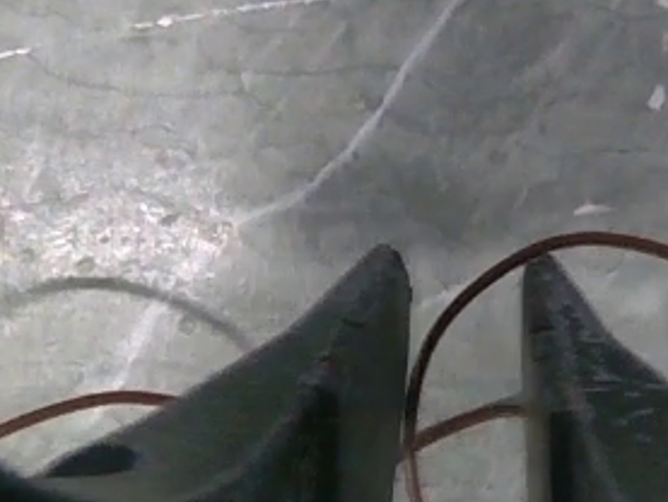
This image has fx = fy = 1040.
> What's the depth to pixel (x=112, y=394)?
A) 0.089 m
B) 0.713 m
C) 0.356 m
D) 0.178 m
D
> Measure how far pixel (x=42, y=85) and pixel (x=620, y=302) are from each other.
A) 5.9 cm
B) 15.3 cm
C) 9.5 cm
C
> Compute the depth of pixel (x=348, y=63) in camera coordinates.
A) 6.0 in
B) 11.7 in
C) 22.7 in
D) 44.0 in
A
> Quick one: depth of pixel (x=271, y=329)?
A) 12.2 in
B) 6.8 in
B
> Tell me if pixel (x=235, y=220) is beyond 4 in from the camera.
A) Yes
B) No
A
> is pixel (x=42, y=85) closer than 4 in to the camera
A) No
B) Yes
A
